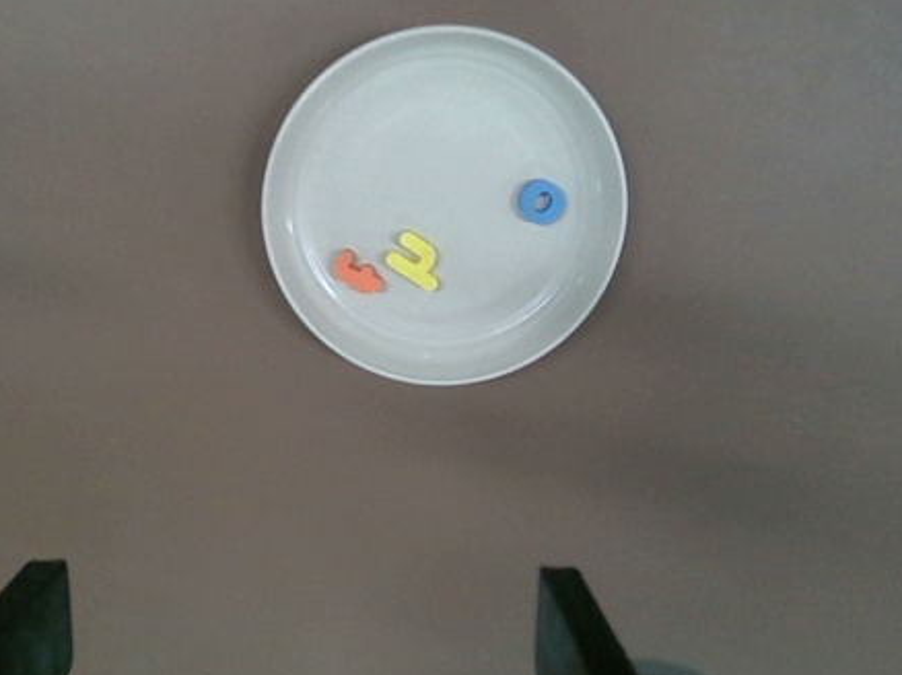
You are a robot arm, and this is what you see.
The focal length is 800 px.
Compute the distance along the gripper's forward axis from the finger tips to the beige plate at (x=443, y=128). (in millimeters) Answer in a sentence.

The approach-axis offset between the TCP and the beige plate at (x=443, y=128) is 291 millimeters.

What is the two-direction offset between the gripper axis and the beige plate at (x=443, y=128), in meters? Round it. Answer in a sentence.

To center the beige plate at (x=443, y=128) on the tool axis, the gripper moves 0.06 meters to the right and 0.12 meters up.

